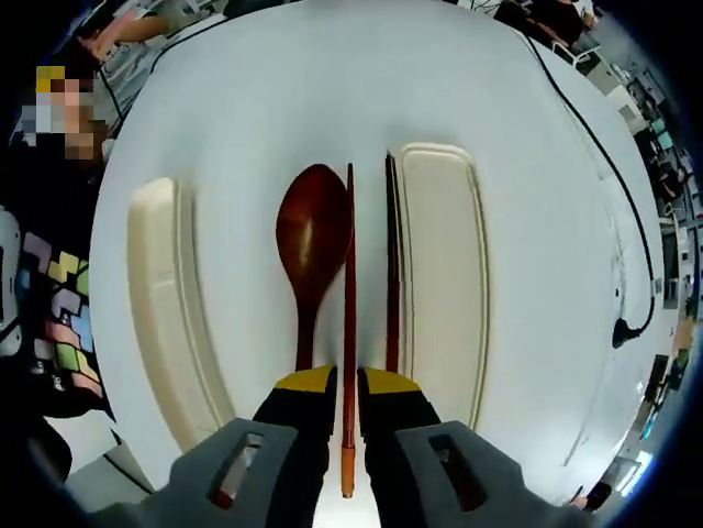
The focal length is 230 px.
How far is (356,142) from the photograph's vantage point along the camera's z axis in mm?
129

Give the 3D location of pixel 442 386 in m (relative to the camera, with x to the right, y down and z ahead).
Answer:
(0.055, 0.074, 0.116)

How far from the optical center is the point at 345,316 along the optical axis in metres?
0.119

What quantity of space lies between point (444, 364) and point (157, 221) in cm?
21.1

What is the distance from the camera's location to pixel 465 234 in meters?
0.124

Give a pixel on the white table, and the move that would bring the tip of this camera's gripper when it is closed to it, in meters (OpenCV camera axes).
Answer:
(253, 99), offset (-0.084, -0.179, 0.006)

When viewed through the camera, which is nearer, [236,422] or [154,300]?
[236,422]

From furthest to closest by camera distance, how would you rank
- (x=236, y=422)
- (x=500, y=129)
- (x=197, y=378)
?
1. (x=500, y=129)
2. (x=197, y=378)
3. (x=236, y=422)

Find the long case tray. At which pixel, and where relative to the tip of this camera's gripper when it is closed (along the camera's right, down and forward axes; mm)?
[445, 264], offset (43, -54, -5)

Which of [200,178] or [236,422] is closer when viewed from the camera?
[236,422]

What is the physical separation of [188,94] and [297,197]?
0.183 meters

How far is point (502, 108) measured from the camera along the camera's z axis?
0.449ft

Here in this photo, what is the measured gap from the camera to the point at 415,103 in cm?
13.4

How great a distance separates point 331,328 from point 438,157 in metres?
0.120

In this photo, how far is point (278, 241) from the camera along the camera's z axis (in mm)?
114

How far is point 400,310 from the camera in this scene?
12.0 centimetres

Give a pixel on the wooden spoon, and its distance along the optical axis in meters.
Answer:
(312, 248), 0.111 meters

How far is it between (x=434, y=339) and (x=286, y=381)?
0.267ft

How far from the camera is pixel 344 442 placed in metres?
0.108

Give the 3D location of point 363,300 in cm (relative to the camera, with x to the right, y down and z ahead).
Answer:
(0.7, 2.0, 12.1)
